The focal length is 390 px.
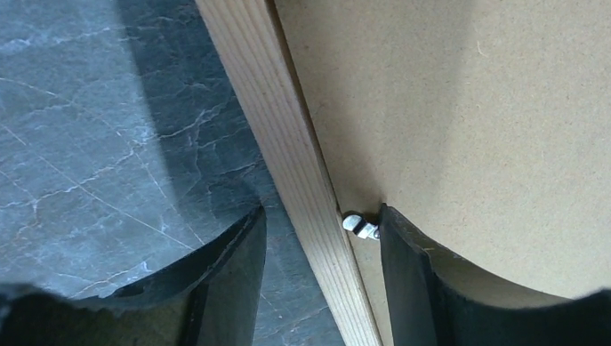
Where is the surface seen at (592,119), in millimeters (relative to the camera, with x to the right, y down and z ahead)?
(117, -22, 148)

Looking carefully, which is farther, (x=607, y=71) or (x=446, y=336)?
(x=607, y=71)

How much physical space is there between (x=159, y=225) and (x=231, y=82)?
0.065m

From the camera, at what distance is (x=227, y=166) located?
137mm

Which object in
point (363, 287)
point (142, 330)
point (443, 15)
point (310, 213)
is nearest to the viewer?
point (142, 330)

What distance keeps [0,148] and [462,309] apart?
0.132 metres

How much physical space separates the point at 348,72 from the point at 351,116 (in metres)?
0.016

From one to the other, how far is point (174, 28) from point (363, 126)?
6.8 cm

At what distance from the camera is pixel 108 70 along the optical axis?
0.364 feet

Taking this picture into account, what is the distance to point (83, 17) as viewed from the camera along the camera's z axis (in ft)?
0.335

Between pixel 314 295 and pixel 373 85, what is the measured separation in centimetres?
10.9

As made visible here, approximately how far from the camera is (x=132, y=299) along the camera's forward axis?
0.220 ft

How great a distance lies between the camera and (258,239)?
0.128 meters

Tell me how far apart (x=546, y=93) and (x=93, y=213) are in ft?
0.556

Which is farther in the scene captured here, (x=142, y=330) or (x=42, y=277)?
(x=42, y=277)

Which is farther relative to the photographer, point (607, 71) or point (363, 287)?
point (363, 287)

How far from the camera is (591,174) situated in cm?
16.6

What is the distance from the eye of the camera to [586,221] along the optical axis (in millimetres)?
184

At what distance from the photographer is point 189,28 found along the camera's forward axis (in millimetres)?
108

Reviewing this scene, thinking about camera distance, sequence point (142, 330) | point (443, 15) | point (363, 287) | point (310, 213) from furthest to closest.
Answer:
1. point (363, 287)
2. point (310, 213)
3. point (443, 15)
4. point (142, 330)

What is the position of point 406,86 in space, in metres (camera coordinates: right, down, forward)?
(0.035, -0.030, 0.130)

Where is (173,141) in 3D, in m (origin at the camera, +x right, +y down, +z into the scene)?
(-0.043, -0.010, 0.127)

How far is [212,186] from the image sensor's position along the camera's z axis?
0.140m
